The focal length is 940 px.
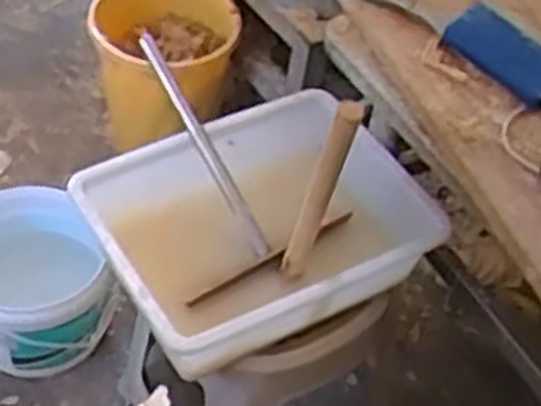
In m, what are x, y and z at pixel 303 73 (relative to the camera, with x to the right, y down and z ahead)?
(0.048, -0.189, 1.387)

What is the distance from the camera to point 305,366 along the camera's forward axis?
103.7cm

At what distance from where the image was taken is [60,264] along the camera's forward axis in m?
1.301

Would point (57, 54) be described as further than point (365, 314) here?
Yes

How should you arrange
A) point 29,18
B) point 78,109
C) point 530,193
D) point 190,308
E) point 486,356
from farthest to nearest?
point 29,18 → point 78,109 → point 486,356 → point 190,308 → point 530,193

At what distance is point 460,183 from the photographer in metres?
0.931

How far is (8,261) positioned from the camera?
4.227 ft

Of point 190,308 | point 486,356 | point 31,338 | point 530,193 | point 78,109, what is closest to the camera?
point 530,193

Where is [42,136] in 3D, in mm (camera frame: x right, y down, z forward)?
(-409, -119, 1679)

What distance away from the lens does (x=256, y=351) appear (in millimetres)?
1013

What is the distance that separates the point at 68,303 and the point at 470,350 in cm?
59.0

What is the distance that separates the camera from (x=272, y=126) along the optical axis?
1.133 m

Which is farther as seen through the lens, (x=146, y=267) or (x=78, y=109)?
(x=78, y=109)

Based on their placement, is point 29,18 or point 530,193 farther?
point 29,18

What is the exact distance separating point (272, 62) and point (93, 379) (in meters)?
0.554

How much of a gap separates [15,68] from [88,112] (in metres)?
0.229

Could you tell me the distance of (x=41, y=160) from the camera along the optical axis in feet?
5.307

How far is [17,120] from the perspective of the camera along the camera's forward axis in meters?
1.726

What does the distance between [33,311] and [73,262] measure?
0.113 metres

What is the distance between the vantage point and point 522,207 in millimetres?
881

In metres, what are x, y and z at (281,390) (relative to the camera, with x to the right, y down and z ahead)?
(0.012, 0.210, 1.045)

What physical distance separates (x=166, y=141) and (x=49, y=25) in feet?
2.962

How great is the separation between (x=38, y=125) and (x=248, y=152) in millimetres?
699
